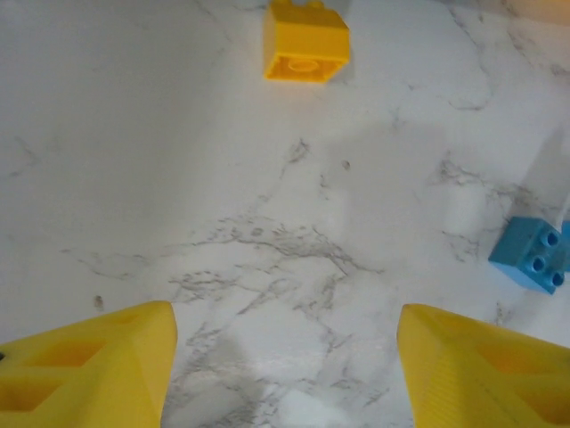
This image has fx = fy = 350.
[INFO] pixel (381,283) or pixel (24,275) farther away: pixel (381,283)
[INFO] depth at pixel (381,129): 7 in
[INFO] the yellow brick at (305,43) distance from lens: 6 in
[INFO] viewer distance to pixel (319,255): 7 in
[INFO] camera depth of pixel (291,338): 7 in
